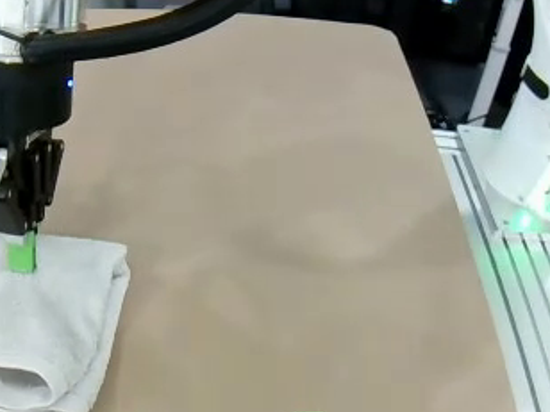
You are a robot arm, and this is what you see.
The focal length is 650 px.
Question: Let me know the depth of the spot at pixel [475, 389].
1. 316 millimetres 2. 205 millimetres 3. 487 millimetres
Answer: 3.

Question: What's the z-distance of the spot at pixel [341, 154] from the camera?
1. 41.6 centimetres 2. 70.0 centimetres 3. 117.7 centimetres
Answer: 2.

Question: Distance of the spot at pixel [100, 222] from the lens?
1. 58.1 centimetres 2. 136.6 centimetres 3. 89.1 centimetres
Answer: 1.

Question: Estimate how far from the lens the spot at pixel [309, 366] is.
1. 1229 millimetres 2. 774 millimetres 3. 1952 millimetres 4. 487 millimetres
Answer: 4.

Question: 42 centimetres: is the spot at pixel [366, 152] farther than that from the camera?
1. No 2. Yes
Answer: 2.

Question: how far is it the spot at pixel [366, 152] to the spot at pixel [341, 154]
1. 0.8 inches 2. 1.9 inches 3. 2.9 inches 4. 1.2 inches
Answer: 4.

